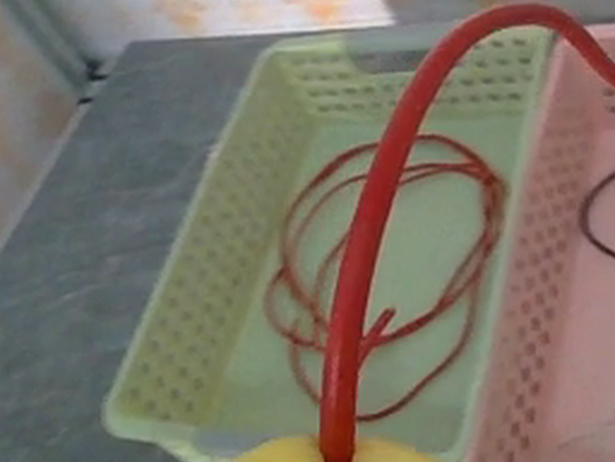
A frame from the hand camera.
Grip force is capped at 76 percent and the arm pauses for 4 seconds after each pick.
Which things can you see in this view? I can see a green basket, part of a pink basket, a thick red cable, a coiled thin red cord, a dark loop, something yellow at the bottom edge and a grey surface.
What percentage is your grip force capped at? 76 percent
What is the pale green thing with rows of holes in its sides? A plastic basket
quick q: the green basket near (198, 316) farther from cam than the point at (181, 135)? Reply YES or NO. NO
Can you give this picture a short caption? Red cords and plastic baskets
